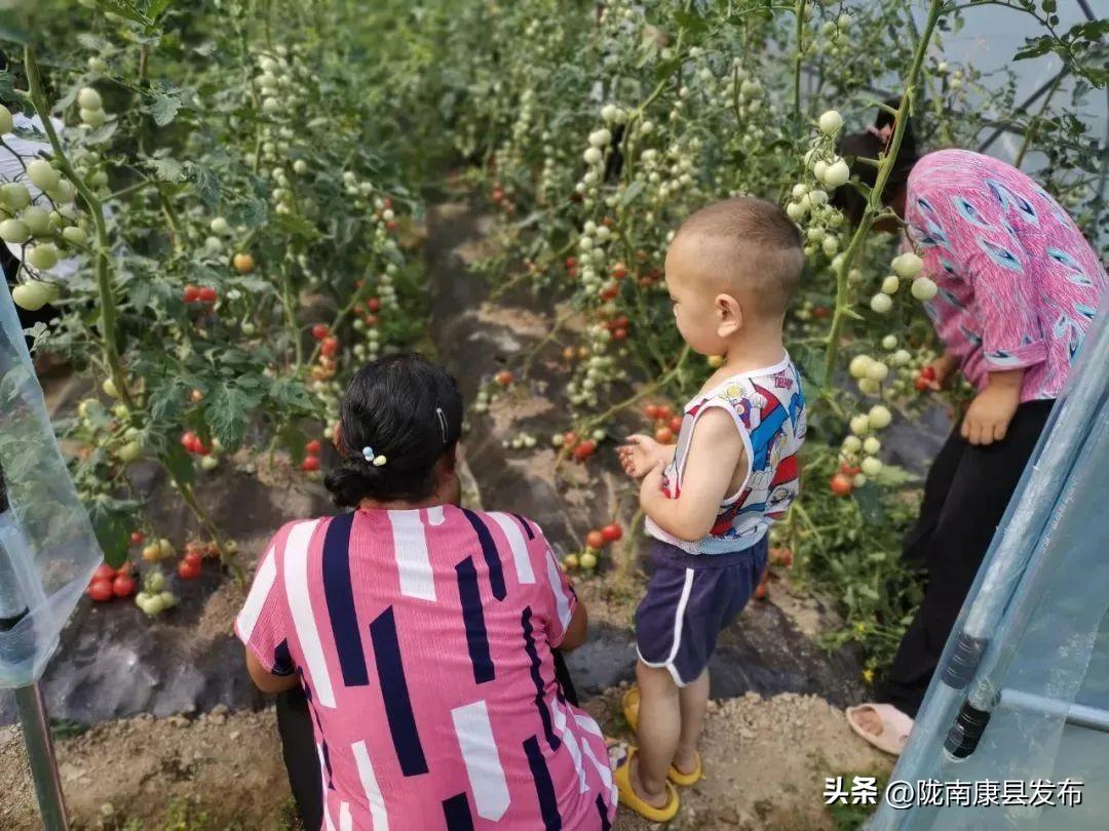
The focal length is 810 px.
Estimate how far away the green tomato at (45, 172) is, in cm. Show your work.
Edge pixels: (26, 173), (60, 173)
Physical size ≈ 6.0 cm
Apparent size = 60 − 26 = 34 px
Distance = focal length × physical size ÷ apparent size = 810 × 6.0 ÷ 34 = 142.9 cm
